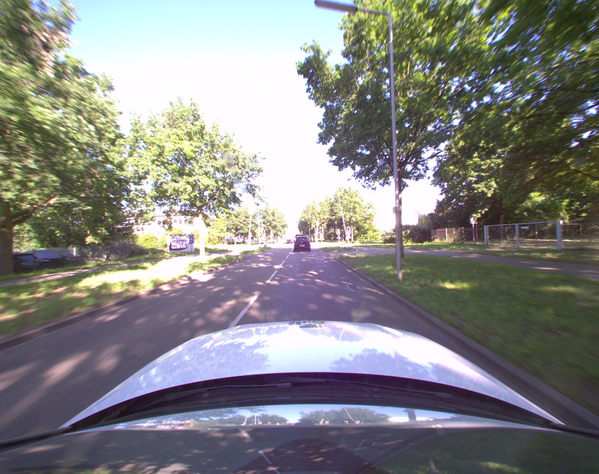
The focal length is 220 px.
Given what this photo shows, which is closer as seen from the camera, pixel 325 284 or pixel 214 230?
pixel 325 284

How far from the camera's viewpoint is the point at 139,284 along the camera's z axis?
7.85 metres

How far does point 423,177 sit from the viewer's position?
1255 centimetres

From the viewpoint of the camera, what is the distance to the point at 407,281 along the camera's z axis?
6.65m

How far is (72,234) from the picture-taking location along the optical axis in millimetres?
23548

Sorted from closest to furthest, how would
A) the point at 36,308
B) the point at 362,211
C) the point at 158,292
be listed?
1. the point at 36,308
2. the point at 158,292
3. the point at 362,211

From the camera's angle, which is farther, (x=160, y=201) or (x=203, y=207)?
(x=203, y=207)

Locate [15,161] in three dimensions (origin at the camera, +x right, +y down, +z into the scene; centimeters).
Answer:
(-710, -181, 553)

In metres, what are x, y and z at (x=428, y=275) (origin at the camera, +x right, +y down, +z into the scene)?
(4.06, 1.28, 7.27)

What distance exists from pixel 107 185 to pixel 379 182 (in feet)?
46.4

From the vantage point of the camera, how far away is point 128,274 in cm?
1015

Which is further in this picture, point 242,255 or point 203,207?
point 242,255

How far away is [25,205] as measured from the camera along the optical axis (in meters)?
14.0

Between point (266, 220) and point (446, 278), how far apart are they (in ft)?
157

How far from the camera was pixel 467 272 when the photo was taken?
7.29 meters

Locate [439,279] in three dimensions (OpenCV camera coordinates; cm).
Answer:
(401, 128, 661)

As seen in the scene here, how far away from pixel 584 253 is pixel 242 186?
62.6 ft

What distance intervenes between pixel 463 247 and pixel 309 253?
42.1 ft

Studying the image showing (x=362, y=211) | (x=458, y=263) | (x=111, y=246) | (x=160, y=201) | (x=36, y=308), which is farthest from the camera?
(x=362, y=211)

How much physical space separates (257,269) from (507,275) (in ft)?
32.2

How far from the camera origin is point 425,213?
109ft

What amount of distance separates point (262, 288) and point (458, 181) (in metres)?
25.2

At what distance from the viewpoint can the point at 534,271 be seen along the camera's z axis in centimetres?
681
